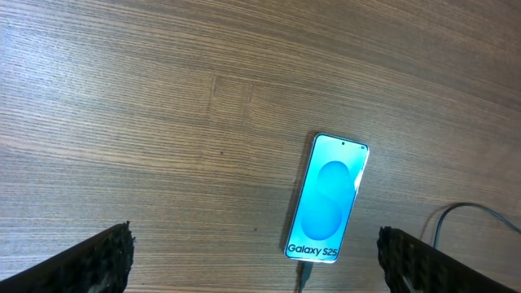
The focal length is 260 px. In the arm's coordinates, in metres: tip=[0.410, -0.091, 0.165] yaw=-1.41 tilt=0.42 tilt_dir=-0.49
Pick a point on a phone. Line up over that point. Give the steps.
Phone: at (339, 155)
Spot straight below the gripper: (213, 158)
Error right in the picture ≈ 0.138 m
Error up in the picture ≈ -0.001 m
Picture right, in the arm's axes = (cos(yaw), sin(yaw)) = (cos(-1.41), sin(-1.41)) = (0.160, -0.987)
Picture up, in the arm's axes = (-sin(yaw), cos(yaw)) = (0.987, 0.160)
Move = error right × picture right + error up × picture up = 0.138 × (0.160, -0.987) + (-0.001) × (0.987, 0.160) = (0.021, -0.136) m
New position = tip + move = (0.410, -0.091) + (0.021, -0.136) = (0.431, -0.227) m
Length of the move = √(0.021² + (-0.136)²) = 0.138 m
Lined up before moving (within 0.02 m)? 0.138 ≥ 0.02, so no
